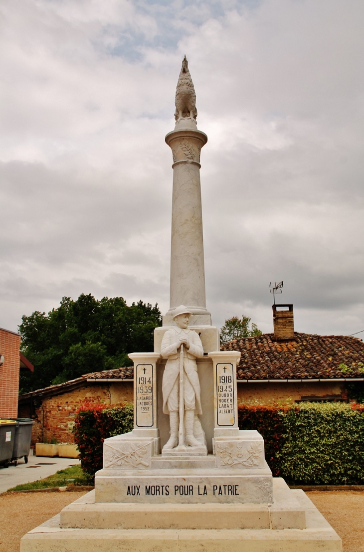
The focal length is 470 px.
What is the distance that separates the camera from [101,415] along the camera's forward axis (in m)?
9.98

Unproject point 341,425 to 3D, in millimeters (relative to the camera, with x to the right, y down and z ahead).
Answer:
(3258, 3049, 9656)

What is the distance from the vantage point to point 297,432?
31.7 ft

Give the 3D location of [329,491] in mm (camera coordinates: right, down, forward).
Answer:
(2865, 4198, 9180)

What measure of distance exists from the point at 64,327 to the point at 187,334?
2877cm

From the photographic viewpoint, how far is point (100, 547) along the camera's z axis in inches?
186

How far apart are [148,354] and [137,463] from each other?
4.26ft

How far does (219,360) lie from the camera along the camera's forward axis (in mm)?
5938

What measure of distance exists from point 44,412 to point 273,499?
14.0m

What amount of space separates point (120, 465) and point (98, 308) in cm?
2846

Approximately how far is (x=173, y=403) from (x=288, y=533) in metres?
1.91

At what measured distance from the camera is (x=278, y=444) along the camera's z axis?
9594mm

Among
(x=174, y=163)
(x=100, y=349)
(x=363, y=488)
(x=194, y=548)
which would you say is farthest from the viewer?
(x=100, y=349)

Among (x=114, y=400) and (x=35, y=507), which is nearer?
(x=35, y=507)

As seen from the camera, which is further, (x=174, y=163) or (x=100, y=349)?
(x=100, y=349)

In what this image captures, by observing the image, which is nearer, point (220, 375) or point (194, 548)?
point (194, 548)

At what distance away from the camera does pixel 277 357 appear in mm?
17359

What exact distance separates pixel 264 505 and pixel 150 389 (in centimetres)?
189

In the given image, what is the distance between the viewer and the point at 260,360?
55.9ft

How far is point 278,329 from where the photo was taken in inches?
768

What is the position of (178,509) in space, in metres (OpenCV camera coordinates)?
(-0.04, 2.48, 5.02)

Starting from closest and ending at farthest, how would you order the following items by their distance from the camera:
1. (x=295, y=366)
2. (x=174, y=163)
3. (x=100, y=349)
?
1. (x=174, y=163)
2. (x=295, y=366)
3. (x=100, y=349)

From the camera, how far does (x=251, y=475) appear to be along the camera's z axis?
529 centimetres
